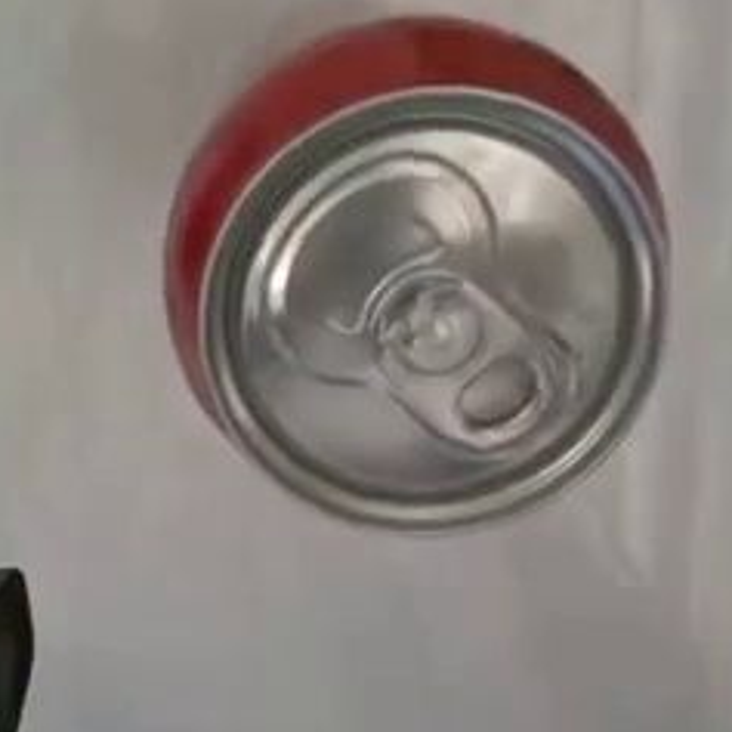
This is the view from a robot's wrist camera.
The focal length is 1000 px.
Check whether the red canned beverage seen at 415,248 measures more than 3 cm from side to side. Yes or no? Yes
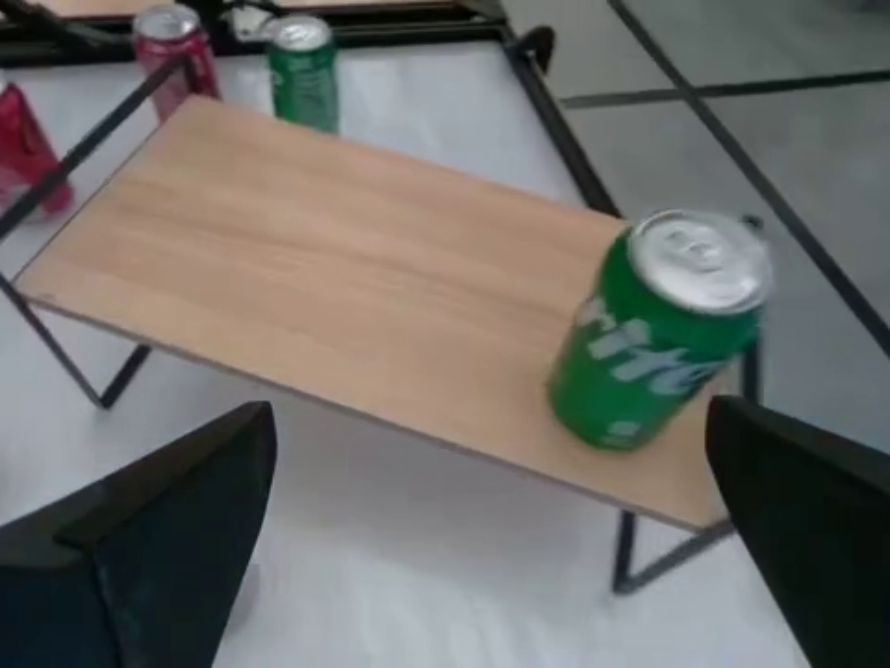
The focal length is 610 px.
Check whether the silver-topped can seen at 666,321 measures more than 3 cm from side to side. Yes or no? Yes
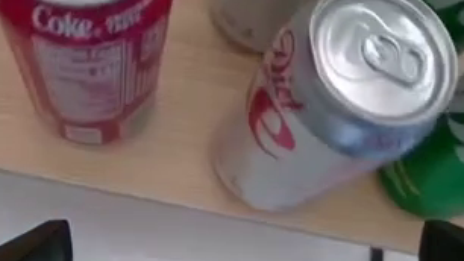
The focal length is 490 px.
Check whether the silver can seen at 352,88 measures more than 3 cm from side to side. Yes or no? Yes
